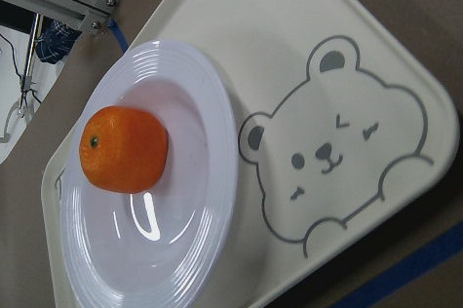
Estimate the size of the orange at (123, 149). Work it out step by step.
Physical size ~ 7.0 cm
Edge pixels: (80, 142), (166, 157)
Size in the image = sqrt((166 - 80)**2 + (157 - 142)**2) = 87 px
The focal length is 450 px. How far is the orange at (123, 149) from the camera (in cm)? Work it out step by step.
Distance = focal length * physical size / size in the image = 450 * 7.0 / 87 = 36.2 cm
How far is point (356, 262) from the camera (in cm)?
23.6
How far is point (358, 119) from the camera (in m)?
0.251
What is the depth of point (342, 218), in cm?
24.4
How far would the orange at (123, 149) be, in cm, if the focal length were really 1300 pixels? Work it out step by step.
Distance = focal length * physical size / size in the image = 1300 * 7.0 / 87 = 104.6 cm
